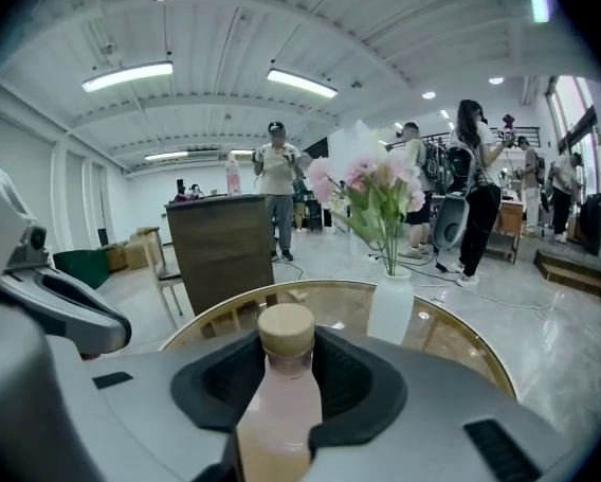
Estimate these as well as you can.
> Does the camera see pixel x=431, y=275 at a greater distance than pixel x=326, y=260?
no
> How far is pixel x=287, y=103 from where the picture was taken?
8.8 ft
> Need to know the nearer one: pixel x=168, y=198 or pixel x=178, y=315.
pixel x=178, y=315
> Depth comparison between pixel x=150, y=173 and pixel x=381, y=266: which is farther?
pixel x=150, y=173
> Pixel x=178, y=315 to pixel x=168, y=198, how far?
16.1 ft
